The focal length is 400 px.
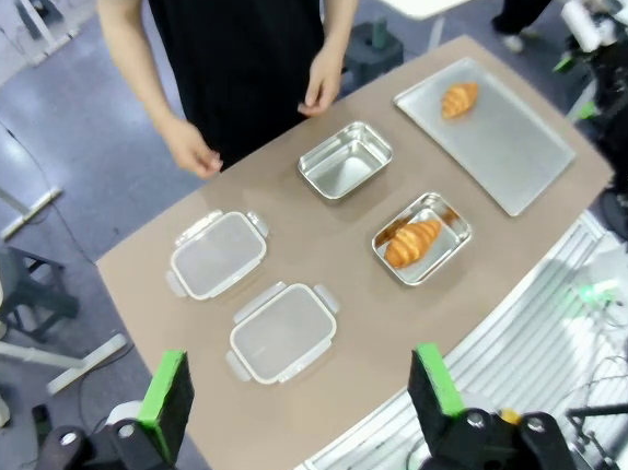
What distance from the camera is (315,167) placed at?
0.863 m

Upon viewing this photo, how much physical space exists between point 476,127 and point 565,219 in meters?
0.312

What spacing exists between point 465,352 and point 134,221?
1.636 meters

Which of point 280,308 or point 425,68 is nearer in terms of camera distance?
point 280,308

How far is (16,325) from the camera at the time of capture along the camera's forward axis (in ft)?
4.924

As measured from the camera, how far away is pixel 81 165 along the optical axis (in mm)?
1986

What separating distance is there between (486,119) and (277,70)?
0.530m

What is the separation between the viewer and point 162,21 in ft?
2.134

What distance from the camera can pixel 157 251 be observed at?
31.77 inches

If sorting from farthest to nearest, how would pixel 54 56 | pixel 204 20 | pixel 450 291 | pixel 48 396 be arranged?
pixel 54 56
pixel 48 396
pixel 450 291
pixel 204 20

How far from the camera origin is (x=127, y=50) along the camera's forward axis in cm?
63.0

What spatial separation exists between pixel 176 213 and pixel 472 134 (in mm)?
719

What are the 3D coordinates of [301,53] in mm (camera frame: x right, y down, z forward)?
(-25, -398, 806)

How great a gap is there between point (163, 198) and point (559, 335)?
177.3 centimetres

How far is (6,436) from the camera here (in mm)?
1407

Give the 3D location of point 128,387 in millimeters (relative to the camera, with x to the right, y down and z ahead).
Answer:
(-820, 674, 1537)

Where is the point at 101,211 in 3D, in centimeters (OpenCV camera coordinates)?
(-111.0, -13.0, 187.1)

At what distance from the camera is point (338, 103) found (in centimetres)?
94.7

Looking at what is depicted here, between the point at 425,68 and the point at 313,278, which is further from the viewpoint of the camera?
the point at 425,68

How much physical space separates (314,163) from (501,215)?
1.417 feet

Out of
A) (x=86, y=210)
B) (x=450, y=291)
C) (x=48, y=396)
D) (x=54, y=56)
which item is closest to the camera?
(x=450, y=291)

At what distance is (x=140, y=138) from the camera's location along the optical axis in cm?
203.6

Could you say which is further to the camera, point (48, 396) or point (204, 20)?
point (48, 396)
